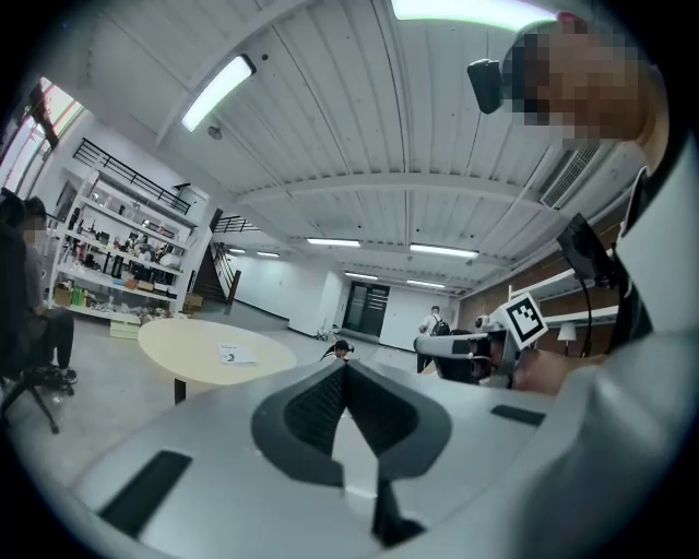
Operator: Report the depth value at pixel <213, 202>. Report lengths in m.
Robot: 2.60 m
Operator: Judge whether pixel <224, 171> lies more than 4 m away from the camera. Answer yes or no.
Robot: no
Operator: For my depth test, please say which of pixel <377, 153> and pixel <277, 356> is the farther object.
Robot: pixel <377, 153>
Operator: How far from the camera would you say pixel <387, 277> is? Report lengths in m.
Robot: 5.59 m
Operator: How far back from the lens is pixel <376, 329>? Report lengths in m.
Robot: 5.92 m
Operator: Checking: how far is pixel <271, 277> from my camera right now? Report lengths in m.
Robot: 5.88 m
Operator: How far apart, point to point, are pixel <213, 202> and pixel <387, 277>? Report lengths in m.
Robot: 5.27 m
